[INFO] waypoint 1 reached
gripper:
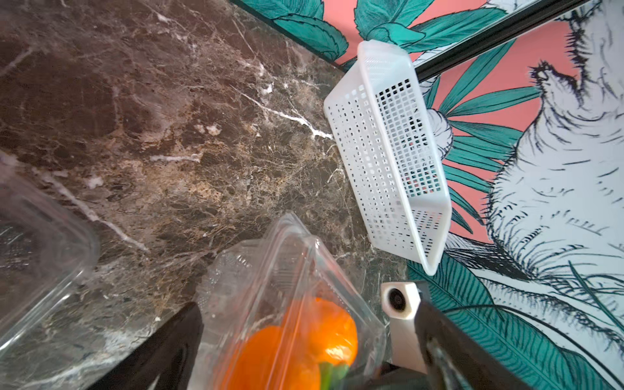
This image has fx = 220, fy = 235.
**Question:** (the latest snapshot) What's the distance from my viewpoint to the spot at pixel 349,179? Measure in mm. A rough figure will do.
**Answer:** approximately 398 millimetres

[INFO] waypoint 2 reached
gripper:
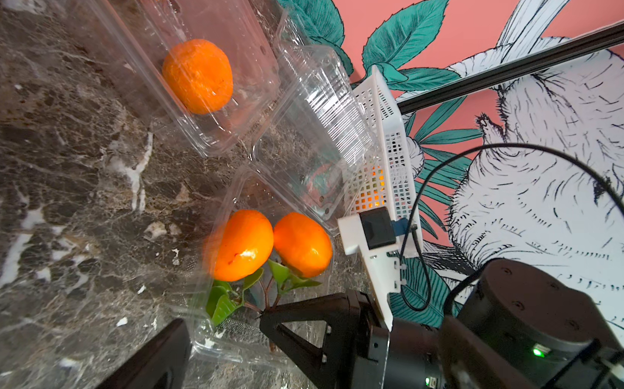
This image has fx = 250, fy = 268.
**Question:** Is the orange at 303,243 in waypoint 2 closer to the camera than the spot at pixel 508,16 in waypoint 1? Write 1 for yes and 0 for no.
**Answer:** 1

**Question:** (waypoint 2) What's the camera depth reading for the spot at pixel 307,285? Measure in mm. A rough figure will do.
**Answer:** approximately 229 millimetres

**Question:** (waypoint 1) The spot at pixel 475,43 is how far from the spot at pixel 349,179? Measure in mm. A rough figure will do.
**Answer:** approximately 414 millimetres

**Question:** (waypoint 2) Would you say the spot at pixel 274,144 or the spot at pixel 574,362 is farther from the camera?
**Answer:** the spot at pixel 274,144

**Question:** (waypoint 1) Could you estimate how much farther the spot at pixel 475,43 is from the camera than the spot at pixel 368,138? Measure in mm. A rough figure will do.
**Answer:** approximately 157 millimetres

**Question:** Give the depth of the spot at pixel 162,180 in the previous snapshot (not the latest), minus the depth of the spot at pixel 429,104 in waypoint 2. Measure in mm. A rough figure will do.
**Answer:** -575 millimetres

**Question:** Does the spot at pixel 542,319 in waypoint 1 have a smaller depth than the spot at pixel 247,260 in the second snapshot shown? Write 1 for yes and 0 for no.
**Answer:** 0

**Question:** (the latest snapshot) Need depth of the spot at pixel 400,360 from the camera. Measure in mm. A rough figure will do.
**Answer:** approximately 187 millimetres

